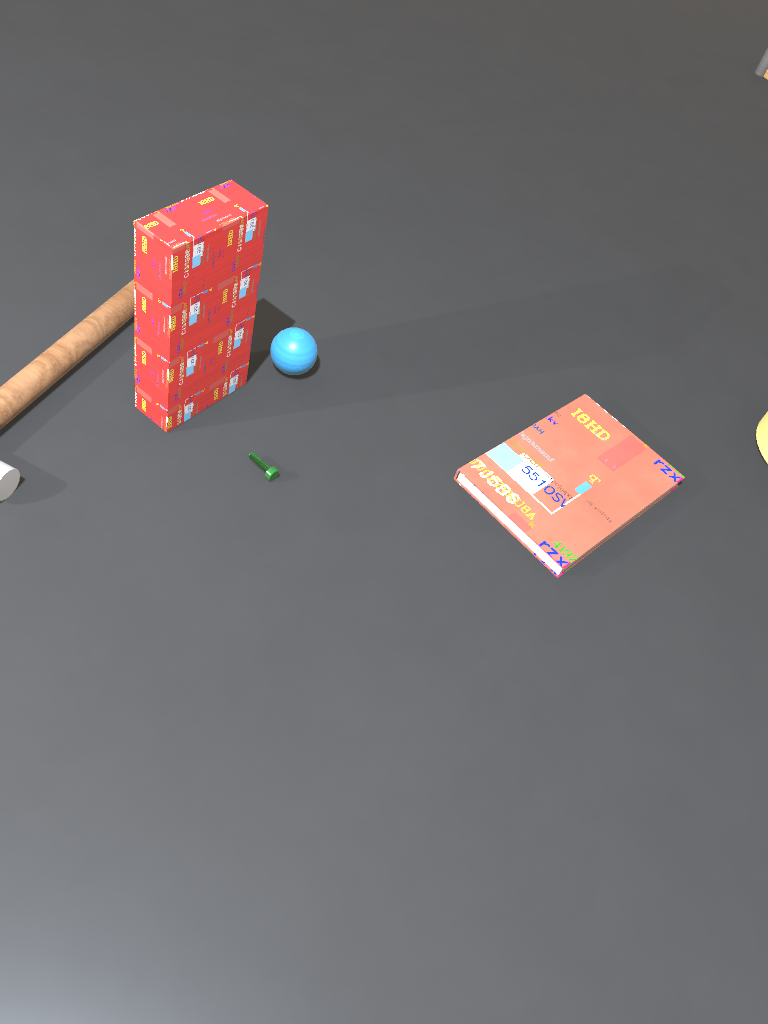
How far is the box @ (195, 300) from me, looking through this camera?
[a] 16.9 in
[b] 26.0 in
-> [b] 26.0 in
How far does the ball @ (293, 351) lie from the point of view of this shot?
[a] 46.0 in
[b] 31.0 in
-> [b] 31.0 in
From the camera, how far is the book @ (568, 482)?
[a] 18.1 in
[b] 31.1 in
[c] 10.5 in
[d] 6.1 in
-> [b] 31.1 in
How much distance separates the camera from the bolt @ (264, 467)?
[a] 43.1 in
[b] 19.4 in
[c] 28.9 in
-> [c] 28.9 in
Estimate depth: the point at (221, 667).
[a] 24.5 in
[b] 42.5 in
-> [a] 24.5 in
